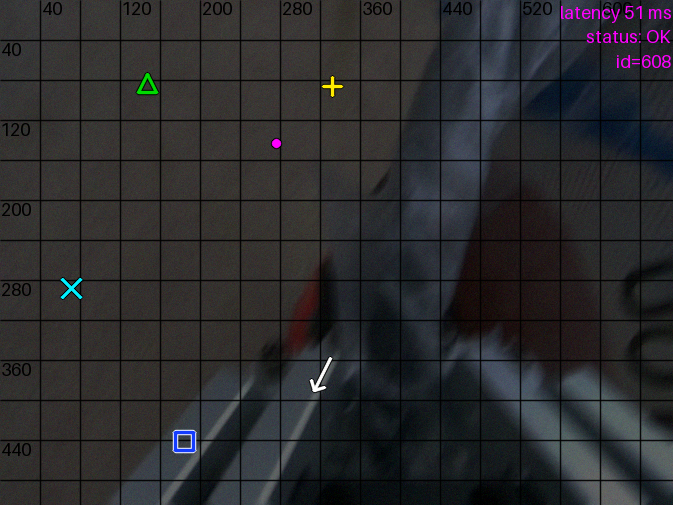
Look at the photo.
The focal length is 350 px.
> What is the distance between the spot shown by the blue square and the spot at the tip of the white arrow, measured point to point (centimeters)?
2.8 centimetres
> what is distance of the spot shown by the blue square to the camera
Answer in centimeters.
6.8 centimetres
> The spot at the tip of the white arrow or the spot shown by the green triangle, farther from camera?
the spot shown by the green triangle
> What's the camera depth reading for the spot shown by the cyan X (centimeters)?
34.3 centimetres
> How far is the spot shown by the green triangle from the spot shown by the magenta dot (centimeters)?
19.1 centimetres
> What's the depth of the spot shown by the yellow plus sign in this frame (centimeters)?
60.7 centimetres
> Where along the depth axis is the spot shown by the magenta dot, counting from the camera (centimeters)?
51.1 centimetres
